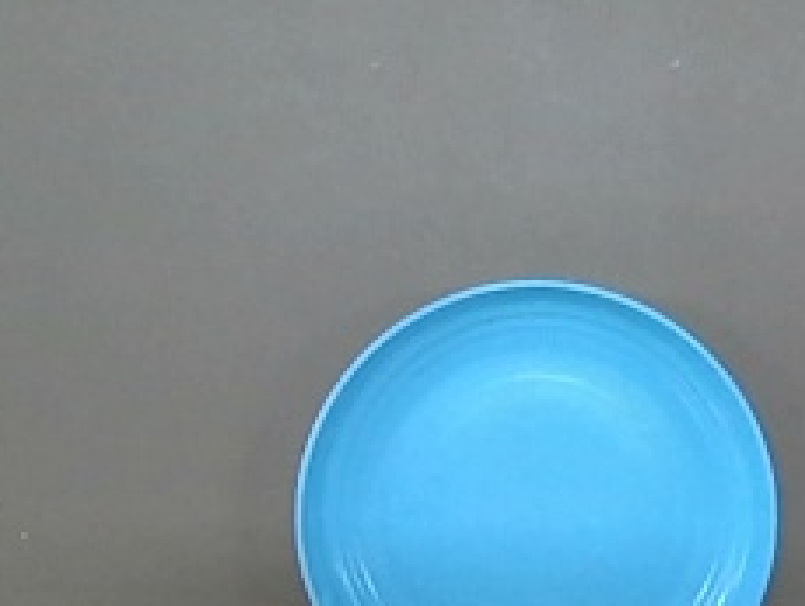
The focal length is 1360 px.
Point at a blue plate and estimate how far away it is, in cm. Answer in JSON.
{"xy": [537, 471], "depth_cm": 57.2}
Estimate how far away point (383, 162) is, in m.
0.57
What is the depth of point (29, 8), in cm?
55.7
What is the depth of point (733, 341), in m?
0.58
